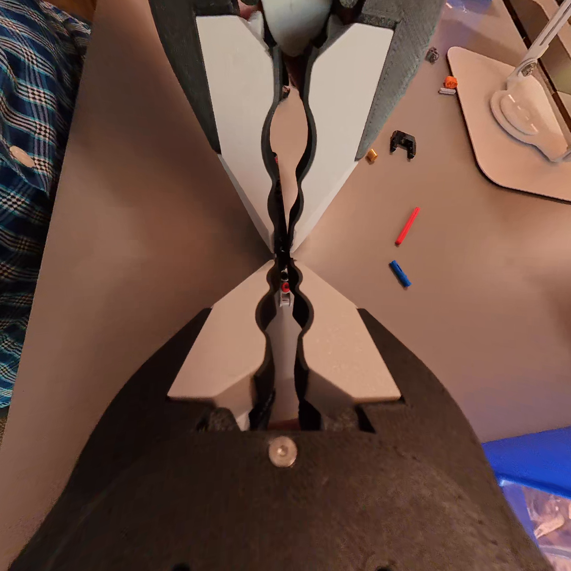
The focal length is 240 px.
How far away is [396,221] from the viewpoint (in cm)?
21.3

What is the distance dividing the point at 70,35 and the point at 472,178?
44.2cm

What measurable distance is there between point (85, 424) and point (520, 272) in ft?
1.169

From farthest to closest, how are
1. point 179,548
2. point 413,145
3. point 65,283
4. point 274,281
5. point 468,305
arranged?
point 413,145 > point 468,305 > point 65,283 > point 274,281 > point 179,548

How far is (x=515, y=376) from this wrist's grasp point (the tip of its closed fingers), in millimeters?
211

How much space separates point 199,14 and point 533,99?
1.562 ft

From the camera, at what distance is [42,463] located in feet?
0.373

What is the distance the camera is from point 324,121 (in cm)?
9.5

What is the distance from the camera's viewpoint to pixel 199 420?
0.192ft

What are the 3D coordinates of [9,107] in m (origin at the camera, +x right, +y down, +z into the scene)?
(-0.145, -0.094, 0.126)

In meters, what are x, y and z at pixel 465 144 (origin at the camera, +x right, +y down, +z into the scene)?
(0.204, -0.160, 0.271)

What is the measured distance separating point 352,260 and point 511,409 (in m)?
0.167

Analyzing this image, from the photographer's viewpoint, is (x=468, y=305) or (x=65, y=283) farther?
(x=468, y=305)

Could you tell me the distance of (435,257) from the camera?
21.2cm

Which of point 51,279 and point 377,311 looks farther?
point 377,311

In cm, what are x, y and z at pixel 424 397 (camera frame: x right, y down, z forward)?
(3.7, 3.0, 6.4)

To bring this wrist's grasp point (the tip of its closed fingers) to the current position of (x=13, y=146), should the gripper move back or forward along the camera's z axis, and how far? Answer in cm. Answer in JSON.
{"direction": "back", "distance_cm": 2.4}

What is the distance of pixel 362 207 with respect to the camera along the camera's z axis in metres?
0.209

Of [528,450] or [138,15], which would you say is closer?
[528,450]

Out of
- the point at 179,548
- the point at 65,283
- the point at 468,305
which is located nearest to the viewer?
the point at 179,548

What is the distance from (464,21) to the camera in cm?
36.1

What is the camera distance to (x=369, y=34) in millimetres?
78

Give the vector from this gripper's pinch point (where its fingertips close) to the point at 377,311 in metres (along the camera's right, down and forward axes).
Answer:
(0.069, 0.035, 0.029)

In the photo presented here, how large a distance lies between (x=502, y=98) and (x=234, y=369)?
0.453 m

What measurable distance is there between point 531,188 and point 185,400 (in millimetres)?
394

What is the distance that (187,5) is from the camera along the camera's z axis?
2.95 inches

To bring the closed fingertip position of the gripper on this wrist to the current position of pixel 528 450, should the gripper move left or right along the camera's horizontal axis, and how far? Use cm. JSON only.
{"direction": "right", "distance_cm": 14.4}
